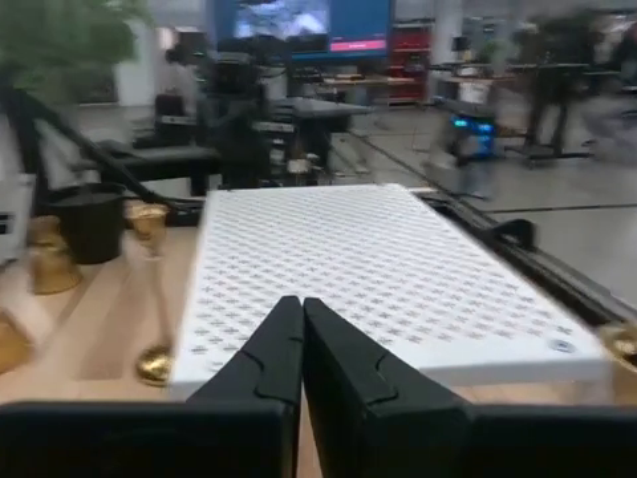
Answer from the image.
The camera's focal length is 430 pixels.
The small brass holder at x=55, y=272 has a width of 5.0 centimeters.
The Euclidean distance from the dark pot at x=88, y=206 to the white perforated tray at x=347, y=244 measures 40.5 centimeters.
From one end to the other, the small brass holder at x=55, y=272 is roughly 9.9 centimeters.
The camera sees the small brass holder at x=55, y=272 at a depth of 56.3 centimeters.
